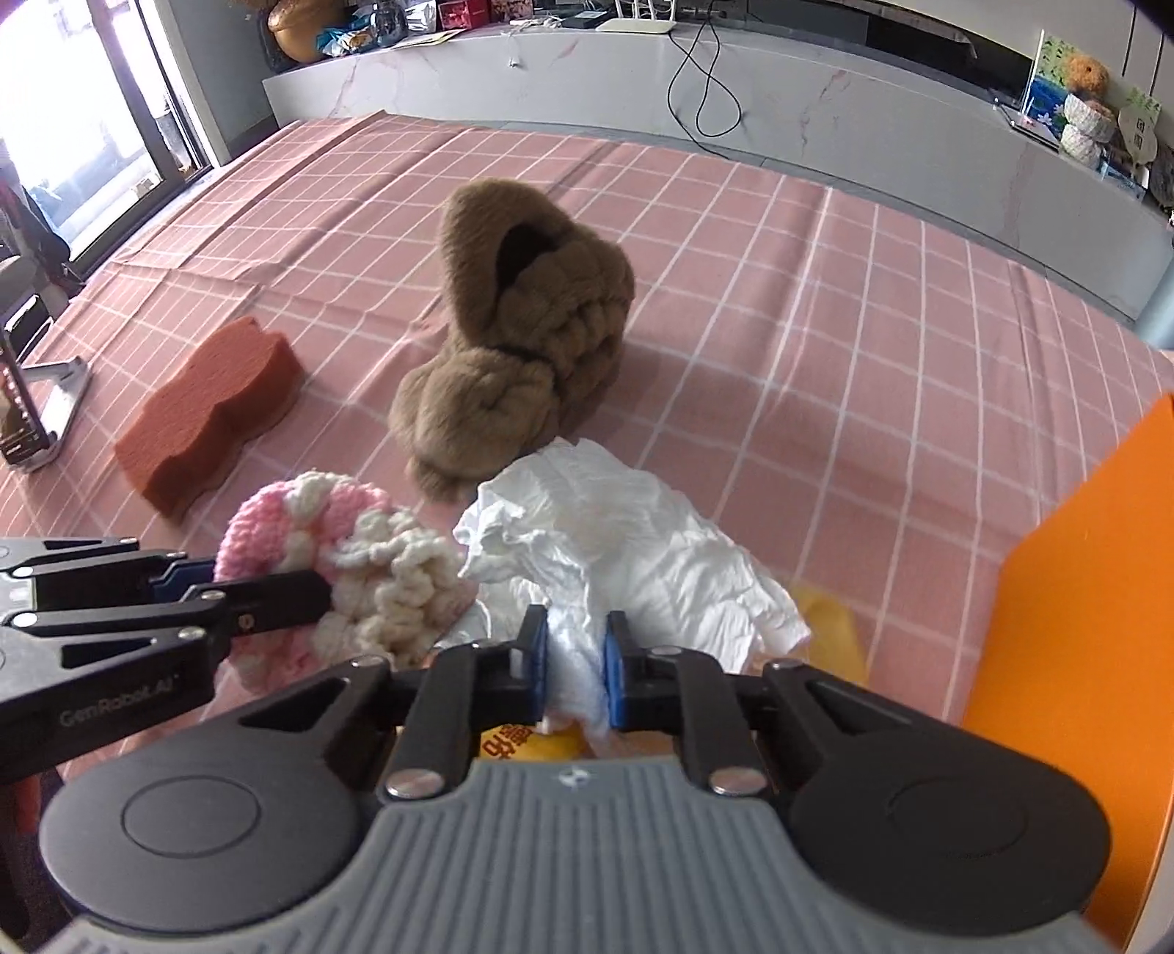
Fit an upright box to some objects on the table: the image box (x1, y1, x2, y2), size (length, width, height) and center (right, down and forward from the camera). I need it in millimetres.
brown plush toy: [390, 179, 635, 500]; [112, 54, 102]; [-28, -49, 201] mm

